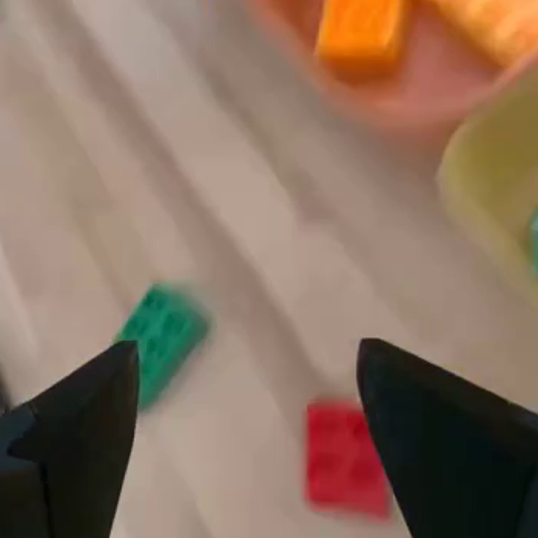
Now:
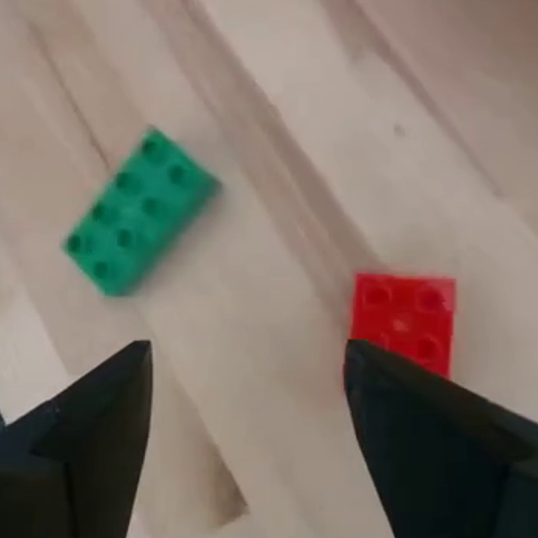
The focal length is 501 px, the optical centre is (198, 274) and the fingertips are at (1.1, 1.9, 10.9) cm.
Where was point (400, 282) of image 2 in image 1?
[338, 415]
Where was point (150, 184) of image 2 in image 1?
[153, 327]
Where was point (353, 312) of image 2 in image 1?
[303, 438]
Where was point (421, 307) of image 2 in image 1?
[357, 436]
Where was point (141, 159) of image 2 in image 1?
[145, 308]
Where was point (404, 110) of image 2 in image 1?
[342, 263]
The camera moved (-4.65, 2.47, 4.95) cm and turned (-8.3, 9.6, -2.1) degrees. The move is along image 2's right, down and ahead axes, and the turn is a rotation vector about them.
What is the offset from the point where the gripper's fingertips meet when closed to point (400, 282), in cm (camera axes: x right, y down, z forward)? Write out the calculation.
Same point in image 1: (338, 415)
Lens distortion: small
Without the rotation = (338, 415) rotated by (8.3, -9.6, 2.1) degrees = (244, 339)
Shift in x = 244 - 400 = -156 px
Pixels from centre = 244 - 198 = 46 px
Depth = (focal length · move right - pixels from centre · move ahead) / shift = (501 · (-4.65) - 46 · 4.95) / (-156) = (-2329.65 - 227.7) / (-156) = -2557.35 / (-156) = 16.4 cm
Right of the camera = (x - centre x) · depth / focal length = (400 - 198) · 16.4 / 501 = 6.6 cm
Down from the camera = (y - centre y) · depth / focal length = (282 - 274) · 16.4 / 501 = 0.3 cm
From the fingertips = (right, down, depth) - fingertips = (6.6, 0.3, 16.4) - (1.1, 1.9, 10.9) = (5.5, -1.6, 5.5) cm
If I closed now, would that point be between the fingertips? no
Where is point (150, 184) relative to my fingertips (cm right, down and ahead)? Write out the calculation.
Same point in image 1: (153, 327)
Lens distortion: small
Without the rotation = (153, 327) rotated by (8.3, -9.6, 2.1) degrees = (66, 251)
Shift in x = 66 - 150 = -84 px
Pixels from centre = 66 - 198 = -132 px
Depth = (focal length · move right - pixels from centre · move ahead) / shift = (501 · (-4.65) - (-132) · 4.95) / (-84) = (-2329.65 - (-653.4)) / (-84) = -1676.25 / (-84) = 20.0 cm
Right of the camera = (x - centre x) · depth / focal length = (150 - 198) · 20.0 / 501 = -1.9 cm
Down from the camera = (y - centre y) · depth / focal length = (184 - 274) · 20.0 / 501 = -3.6 cm
From the fingertips = (right, down, depth) - fingertips = (-1.9, -3.6, 20.0) - (1.1, 1.9, 10.9) = (-3.0, -5.5, 9.1) cm
If I closed now, would that point be between the fingertips? no
